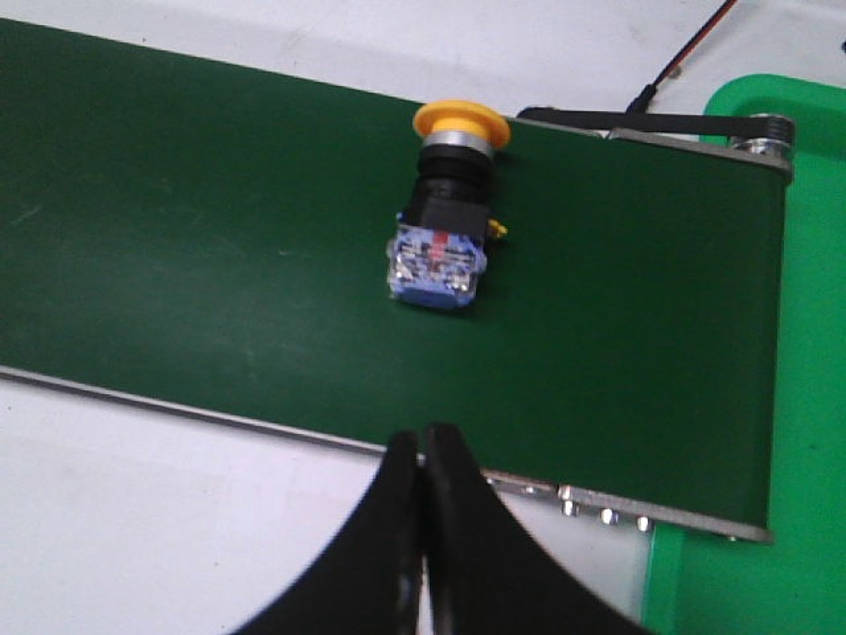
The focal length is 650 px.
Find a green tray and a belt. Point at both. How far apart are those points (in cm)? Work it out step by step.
Green tray: at (808, 330), depth ≈ 33.0 cm
Belt: at (197, 225), depth ≈ 26.6 cm
Offset across the image ≈ 28.9 cm
Depth offset = 33.0 - 26.6 = 6.4 cm
Total distance = √(offset across the image² + depth offset²) = √(28.9² + 6.4²) = 29.6 cm
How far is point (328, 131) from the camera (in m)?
0.279
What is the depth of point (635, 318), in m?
0.261
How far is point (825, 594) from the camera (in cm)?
29.4
